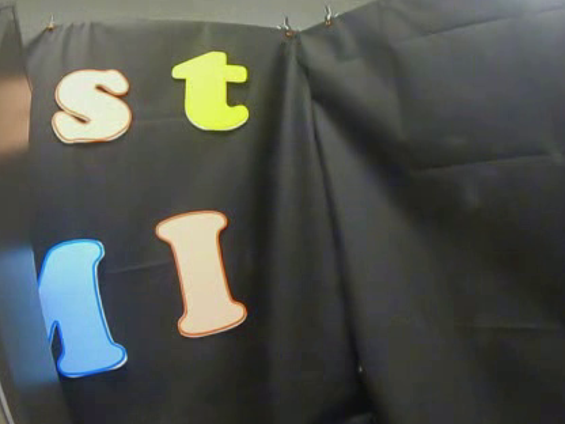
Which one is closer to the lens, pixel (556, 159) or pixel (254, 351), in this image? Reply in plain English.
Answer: Pretty sure it's pixel (556, 159).
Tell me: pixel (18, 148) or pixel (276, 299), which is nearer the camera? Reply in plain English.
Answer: pixel (18, 148)
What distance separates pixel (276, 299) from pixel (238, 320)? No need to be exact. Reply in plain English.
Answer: Best guess: 10 cm.
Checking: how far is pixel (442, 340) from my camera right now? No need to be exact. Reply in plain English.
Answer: It's 74 cm away.
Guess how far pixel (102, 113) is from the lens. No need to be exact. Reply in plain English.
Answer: It's about 89 cm away.
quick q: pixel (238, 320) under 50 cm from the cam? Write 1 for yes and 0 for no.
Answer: 0
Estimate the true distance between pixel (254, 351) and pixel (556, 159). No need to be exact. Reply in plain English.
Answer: 74 cm
